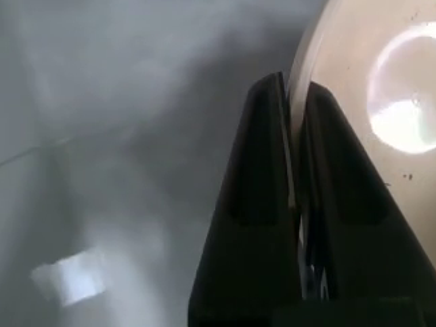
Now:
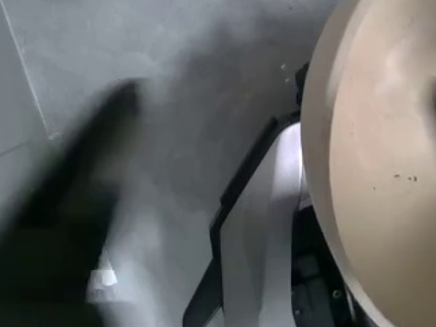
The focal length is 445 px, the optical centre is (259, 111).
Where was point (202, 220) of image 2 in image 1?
[202, 228]
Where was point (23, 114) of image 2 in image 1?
[30, 119]
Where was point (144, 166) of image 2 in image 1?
[149, 173]
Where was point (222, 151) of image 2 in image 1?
[228, 160]
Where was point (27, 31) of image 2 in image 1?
[37, 36]
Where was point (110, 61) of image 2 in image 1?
[119, 68]
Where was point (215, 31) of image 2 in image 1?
[225, 41]
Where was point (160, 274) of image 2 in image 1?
[161, 283]
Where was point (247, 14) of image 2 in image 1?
[256, 24]
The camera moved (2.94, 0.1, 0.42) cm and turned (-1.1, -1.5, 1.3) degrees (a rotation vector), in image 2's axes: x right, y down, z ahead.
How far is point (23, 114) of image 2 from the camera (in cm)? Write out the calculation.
In image 1: (30, 119)
Lens distortion: small
Corrected for the turn = (30, 119) rotated by (1.1, 1.5, -1.3) degrees = (45, 115)
Disparity in x = 45 - 23 = 22 px
Pixels from centre = 45 - 259 = -214 px
Depth = (focal length · move right - pixels from centre · move ahead) / disparity = (445 · 2.94 - (-214) · 0.42) / 22 = (1308.3 - (-89.88)) / 22 = 1398.18 / 22 = 63.6 cm
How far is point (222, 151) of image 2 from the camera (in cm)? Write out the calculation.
In image 1: (228, 160)
Lens distortion: small
Corrected for the turn = (228, 160) rotated by (1.1, 1.5, -1.3) degrees = (241, 152)
Disparity in x = 241 - 222 = 19 px
Pixels from centre = 241 - 259 = -18 px
Depth = (focal length · move right - pixels from centre · move ahead) / disparity = (445 · 2.94 - (-18) · 0.42) / 19 = (1308.3 - (-7.56)) / 19 = 1315.86 / 19 = 69.3 cm
